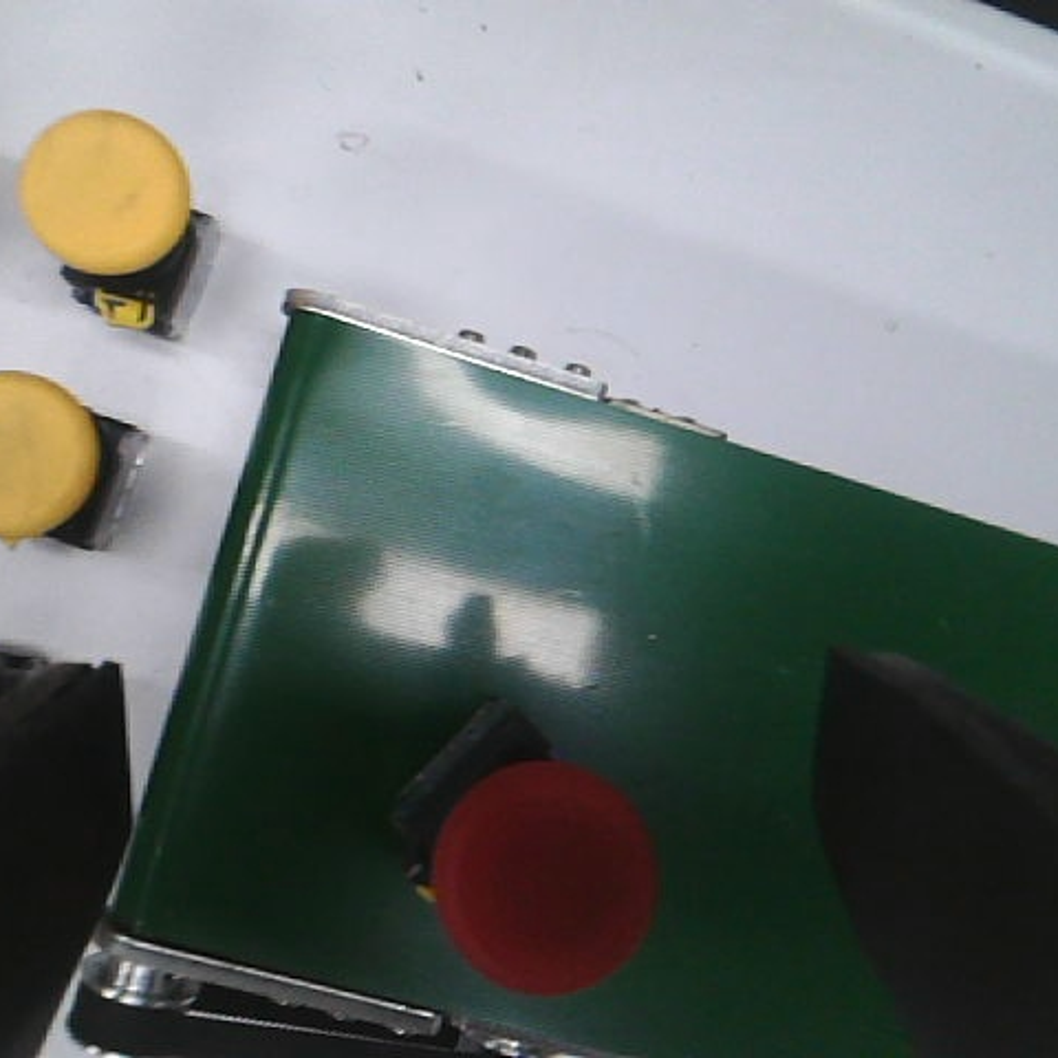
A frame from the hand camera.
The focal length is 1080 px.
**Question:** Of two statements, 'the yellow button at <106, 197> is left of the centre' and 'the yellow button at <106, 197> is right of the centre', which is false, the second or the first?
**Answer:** The second.

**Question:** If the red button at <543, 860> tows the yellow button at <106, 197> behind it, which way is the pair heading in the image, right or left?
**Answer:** Right.

